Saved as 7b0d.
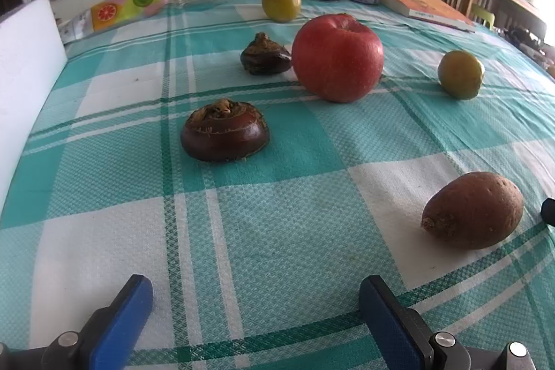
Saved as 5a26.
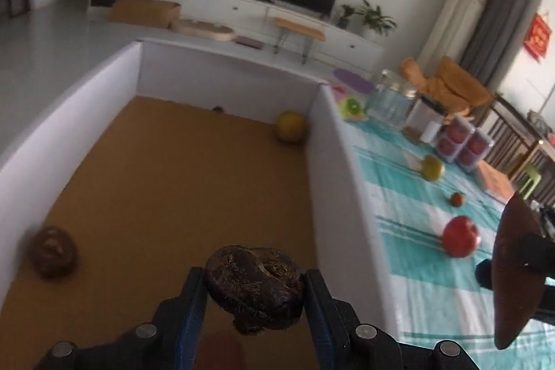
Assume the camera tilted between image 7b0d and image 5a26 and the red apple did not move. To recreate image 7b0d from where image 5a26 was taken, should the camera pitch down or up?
down
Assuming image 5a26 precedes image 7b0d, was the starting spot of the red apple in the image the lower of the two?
yes
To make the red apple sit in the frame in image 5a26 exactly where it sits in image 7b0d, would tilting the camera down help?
yes
